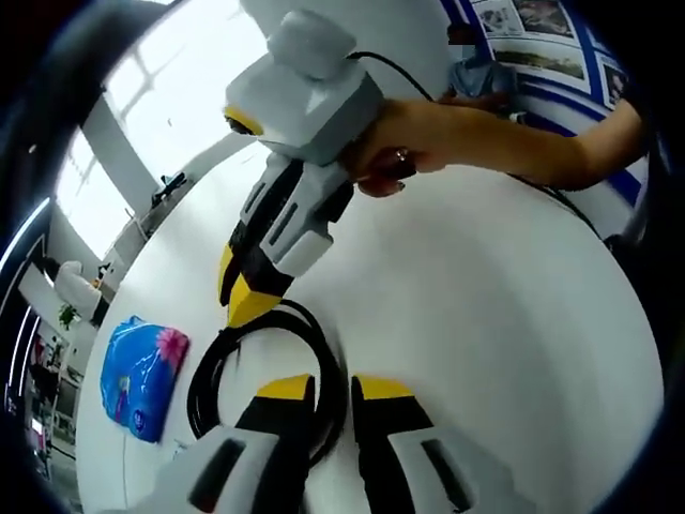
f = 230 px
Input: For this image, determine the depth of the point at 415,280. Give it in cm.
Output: 15.6 cm.
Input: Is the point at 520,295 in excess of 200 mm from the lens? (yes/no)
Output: No.
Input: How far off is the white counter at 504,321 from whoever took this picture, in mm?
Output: 109 mm.
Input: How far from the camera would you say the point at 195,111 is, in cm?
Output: 137.2 cm.
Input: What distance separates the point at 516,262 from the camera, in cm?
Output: 12.8 cm.
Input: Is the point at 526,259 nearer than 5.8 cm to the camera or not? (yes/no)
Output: No.
